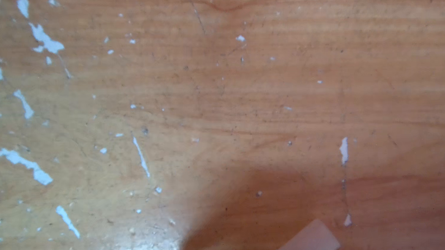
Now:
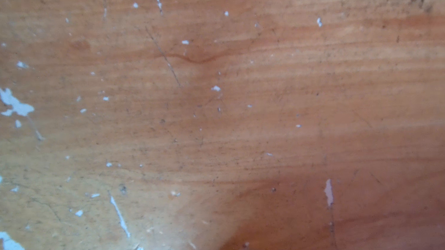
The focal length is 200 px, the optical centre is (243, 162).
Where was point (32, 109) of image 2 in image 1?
[62, 47]
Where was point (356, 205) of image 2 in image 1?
[370, 165]
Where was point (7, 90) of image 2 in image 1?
[39, 26]
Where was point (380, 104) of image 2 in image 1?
[406, 66]
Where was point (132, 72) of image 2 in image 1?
[159, 16]
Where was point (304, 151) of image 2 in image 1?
[323, 107]
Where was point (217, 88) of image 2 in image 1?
[241, 38]
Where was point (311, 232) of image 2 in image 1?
[323, 187]
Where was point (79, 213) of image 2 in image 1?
[103, 150]
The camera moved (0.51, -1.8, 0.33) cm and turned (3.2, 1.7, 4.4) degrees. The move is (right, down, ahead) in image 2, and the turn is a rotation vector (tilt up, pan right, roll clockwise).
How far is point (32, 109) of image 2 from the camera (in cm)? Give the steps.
In image 1: (62, 47)
Lens distortion: small, but non-square pixels can throw off triangulation
Depth ≈ 10.0 cm
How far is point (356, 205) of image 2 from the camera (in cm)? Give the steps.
In image 1: (370, 165)
Lens distortion: small
With the camera's turn undone = (370, 165) rotated by (-3.2, -1.7, -4.4) degrees = (362, 167)
Shift in y = 167 − 205 = -38 px
Pixels from centre = 167 − 162 = 5 px
Depth = (focal length × move down − pixels from centre × move ahead) ÷ shift = (200 × (-1.8) − 5 × 0.33) ÷ (-38) = (-360 − 1.65) ÷ (-38) = -361.65 ÷ (-38) = 9.5 cm
